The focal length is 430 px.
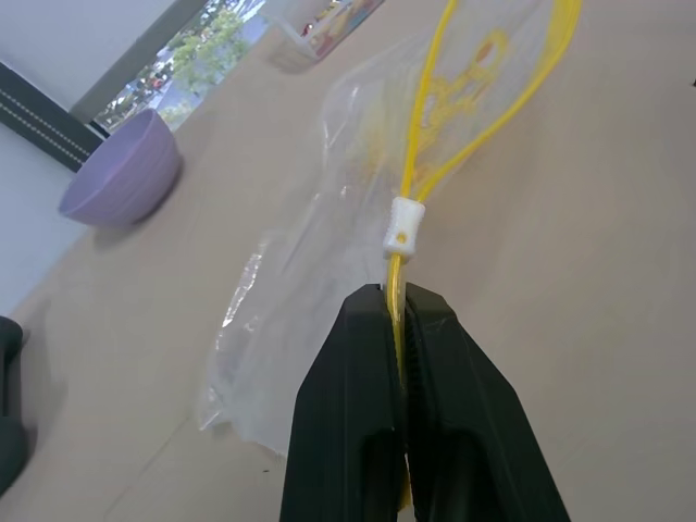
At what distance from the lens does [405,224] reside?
9.4 centimetres

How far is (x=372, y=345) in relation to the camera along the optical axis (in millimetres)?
69

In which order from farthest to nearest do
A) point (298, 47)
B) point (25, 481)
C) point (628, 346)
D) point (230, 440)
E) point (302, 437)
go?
point (298, 47), point (25, 481), point (230, 440), point (628, 346), point (302, 437)

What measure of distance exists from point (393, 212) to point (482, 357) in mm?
40

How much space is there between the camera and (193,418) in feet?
0.65

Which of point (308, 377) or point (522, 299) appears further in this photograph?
point (522, 299)

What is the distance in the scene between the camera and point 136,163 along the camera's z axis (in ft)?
1.09

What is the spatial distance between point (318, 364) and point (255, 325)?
5.43 inches

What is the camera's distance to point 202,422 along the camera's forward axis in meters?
0.19

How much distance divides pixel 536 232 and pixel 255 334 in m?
0.12

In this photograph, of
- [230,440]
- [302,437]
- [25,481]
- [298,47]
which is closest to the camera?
[302,437]

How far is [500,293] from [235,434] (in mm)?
120

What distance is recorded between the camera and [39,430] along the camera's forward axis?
299mm

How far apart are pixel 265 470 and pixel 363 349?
0.11 meters

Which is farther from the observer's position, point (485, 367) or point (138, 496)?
point (138, 496)

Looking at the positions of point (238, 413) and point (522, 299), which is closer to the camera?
point (522, 299)

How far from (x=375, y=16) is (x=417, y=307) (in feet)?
1.04

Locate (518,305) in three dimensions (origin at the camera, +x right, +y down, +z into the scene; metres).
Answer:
(0.052, 0.012, 0.131)

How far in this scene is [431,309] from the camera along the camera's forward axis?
0.254ft

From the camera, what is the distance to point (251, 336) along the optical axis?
0.651ft

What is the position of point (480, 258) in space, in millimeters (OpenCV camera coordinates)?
(45, -2, 147)

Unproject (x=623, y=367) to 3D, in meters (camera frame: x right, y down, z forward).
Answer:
(0.069, 0.026, 0.107)

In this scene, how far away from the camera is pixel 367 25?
327 mm
